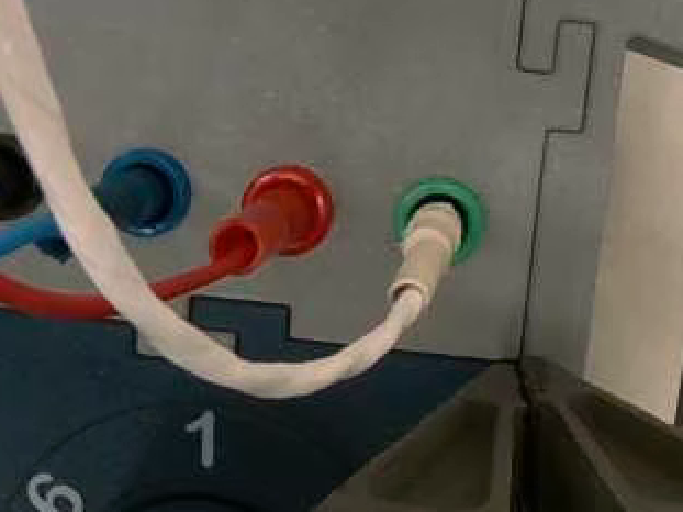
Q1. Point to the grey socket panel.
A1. [418, 12]

